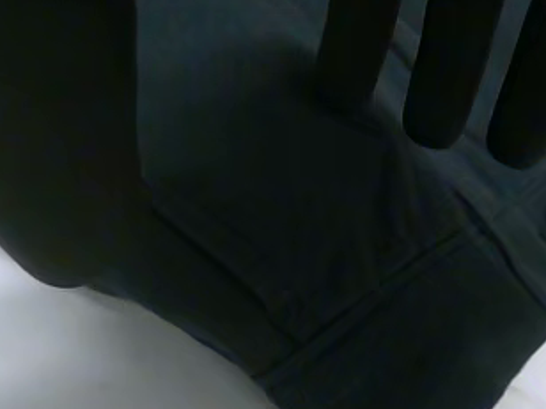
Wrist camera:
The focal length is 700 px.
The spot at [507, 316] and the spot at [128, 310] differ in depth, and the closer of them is the spot at [128, 310].
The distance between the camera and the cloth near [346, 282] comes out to eighteen centimetres.
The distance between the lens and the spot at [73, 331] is sixteen centimetres.
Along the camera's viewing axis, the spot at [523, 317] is twenty-one centimetres out.
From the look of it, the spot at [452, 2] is fourteen centimetres from the camera.
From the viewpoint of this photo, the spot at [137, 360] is sixteen centimetres away.
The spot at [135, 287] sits seventeen centimetres from the camera.
